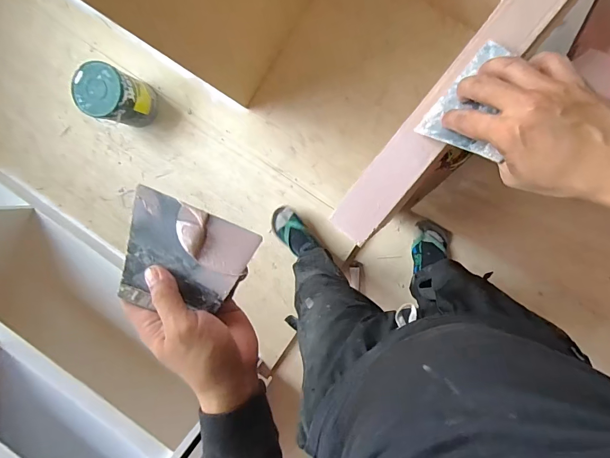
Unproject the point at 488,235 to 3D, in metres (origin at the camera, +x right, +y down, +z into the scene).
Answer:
(0.612, 0.020, 1.193)

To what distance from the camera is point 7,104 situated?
4.406ft

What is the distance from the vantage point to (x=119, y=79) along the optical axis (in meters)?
1.115

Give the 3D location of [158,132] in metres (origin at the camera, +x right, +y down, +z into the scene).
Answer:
(-0.519, -0.341, 1.331)

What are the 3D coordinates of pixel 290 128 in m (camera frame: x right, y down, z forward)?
(-0.046, -0.348, 1.269)

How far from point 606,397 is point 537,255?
1.057m

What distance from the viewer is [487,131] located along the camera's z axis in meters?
0.300

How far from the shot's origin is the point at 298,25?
1.098 metres

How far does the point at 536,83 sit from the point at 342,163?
1.009 m

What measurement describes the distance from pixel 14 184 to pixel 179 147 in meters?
0.564

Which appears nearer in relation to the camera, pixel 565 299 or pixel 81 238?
pixel 565 299

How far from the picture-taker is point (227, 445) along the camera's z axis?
31.1cm

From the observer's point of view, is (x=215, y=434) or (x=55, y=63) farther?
(x=55, y=63)

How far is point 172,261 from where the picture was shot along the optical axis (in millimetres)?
326

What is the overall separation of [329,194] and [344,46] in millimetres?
476

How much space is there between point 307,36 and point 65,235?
1.107 meters

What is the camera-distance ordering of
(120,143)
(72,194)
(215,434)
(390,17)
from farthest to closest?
(120,143)
(72,194)
(390,17)
(215,434)

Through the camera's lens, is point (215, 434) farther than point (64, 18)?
No

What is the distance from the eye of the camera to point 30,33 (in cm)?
128.7

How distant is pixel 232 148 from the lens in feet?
4.393

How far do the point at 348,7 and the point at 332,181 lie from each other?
21.16 inches

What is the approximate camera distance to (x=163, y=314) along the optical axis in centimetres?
30.3

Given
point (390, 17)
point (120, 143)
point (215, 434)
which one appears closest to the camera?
point (215, 434)
